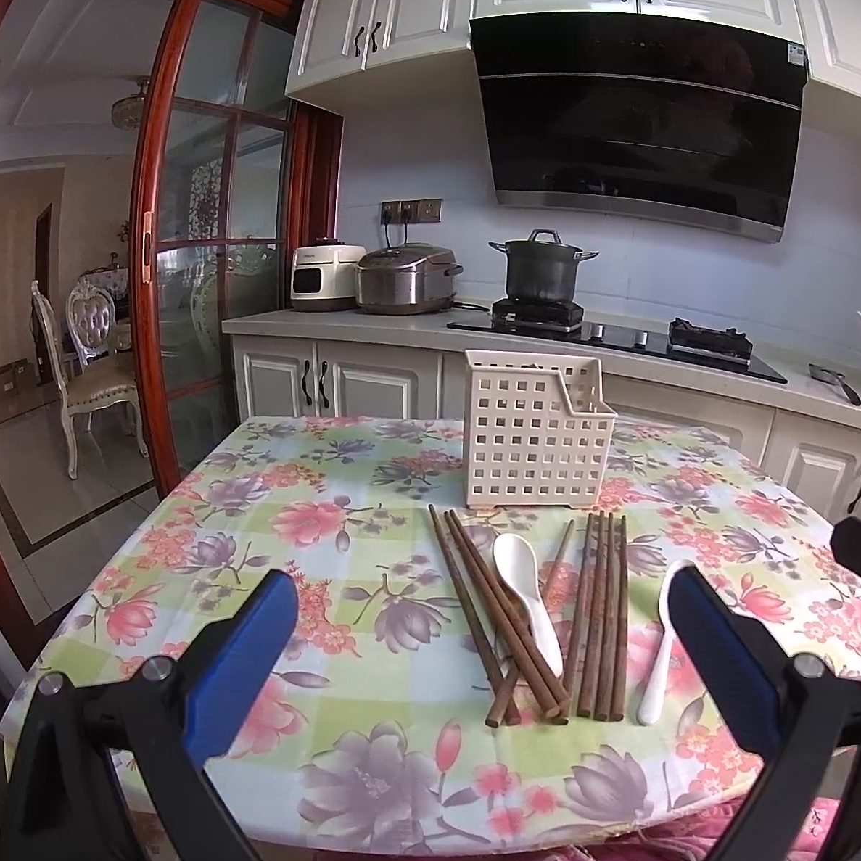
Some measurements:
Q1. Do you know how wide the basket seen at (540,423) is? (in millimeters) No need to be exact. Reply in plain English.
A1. Looks like 146 mm.

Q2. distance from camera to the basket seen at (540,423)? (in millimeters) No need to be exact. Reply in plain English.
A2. Estimated at 424 mm.

